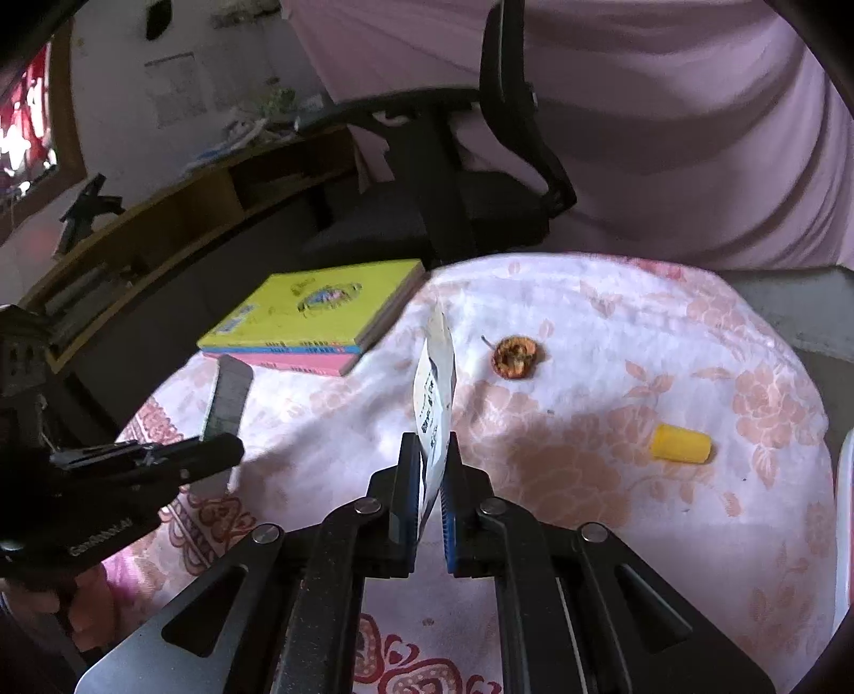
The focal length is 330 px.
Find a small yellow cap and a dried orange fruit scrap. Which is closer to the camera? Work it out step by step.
Small yellow cap: at (680, 444), depth ≈ 11.2 cm
Dried orange fruit scrap: at (515, 356), depth ≈ 18.3 cm
Compare the depths: 11.2 < 18.3
Closer: small yellow cap
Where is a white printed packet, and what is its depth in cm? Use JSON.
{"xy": [435, 395], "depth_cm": 9.9}
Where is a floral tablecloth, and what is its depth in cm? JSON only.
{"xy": [614, 331], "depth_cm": 17.4}
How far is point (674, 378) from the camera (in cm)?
14.7
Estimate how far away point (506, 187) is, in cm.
58.7
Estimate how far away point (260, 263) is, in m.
0.889
